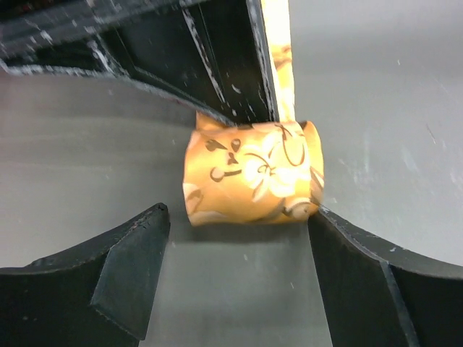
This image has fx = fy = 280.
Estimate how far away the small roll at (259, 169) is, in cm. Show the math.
Real span ≈ 5.8 cm
Edges: (184, 169), (323, 169)
Span in the image = 323 − 184 = 139 px
Distance = focal length × real span ÷ span in the image = 280 × 5.8 ÷ 139 = 11.7 cm
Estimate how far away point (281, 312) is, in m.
0.139
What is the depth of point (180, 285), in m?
0.142
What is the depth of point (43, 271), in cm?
6.2
